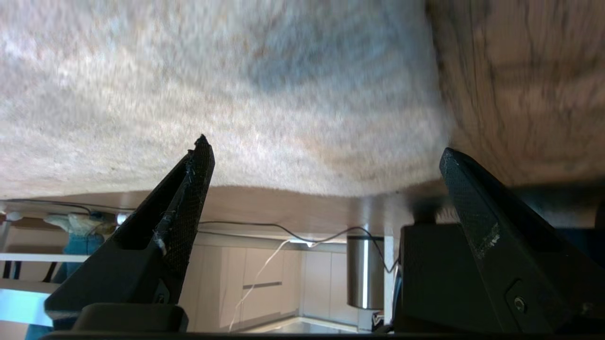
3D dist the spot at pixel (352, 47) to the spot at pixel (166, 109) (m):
0.11
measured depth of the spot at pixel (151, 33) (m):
0.12
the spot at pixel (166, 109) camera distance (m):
0.18
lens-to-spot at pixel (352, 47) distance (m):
0.12
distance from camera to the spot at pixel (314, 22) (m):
0.11
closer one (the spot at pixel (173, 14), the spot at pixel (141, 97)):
spot at pixel (173, 14)
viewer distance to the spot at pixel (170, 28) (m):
0.12
